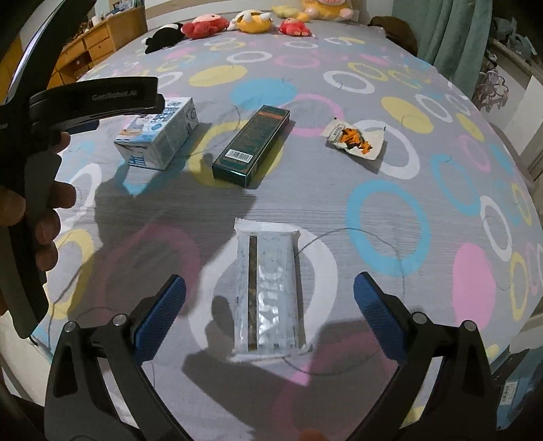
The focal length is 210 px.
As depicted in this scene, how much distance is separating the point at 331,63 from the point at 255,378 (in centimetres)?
56.1

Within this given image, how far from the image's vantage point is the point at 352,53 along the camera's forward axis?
453mm

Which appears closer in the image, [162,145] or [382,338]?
[382,338]

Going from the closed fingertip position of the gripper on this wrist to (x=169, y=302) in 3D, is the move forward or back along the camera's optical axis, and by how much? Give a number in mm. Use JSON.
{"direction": "back", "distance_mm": 44}

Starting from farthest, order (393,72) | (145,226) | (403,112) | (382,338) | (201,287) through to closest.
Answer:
(393,72) → (403,112) → (145,226) → (201,287) → (382,338)

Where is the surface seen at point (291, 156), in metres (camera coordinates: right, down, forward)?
(0.021, -0.065, 0.212)

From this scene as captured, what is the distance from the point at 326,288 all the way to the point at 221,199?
0.12 meters

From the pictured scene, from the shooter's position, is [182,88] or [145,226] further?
[182,88]

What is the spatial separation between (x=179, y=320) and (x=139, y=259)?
0.06 meters

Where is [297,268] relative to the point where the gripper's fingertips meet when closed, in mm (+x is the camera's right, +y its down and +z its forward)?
(18, 1, 23)

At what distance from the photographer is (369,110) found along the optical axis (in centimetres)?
27.1

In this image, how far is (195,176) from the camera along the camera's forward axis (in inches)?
7.65

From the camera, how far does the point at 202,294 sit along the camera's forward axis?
13.9 cm

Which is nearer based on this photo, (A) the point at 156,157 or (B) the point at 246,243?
(B) the point at 246,243

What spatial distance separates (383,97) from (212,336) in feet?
1.41

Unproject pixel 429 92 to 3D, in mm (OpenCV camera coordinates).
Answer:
(421, -335, 361)

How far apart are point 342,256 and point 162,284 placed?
14.4 centimetres

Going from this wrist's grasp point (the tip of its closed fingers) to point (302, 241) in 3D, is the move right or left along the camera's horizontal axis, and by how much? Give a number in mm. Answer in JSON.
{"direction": "right", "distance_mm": 23}

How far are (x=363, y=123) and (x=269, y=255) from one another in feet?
0.75

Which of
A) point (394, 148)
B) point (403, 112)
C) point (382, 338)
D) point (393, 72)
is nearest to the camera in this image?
point (382, 338)

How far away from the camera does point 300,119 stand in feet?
0.81

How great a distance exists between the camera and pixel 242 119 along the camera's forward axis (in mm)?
242

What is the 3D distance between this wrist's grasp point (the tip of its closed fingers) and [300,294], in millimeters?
29

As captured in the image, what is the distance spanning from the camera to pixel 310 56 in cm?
39.7

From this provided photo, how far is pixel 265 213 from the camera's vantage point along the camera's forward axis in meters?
0.18

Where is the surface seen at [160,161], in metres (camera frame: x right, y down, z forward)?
(-0.114, -0.058, 0.187)

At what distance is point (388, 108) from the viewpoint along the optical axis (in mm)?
282
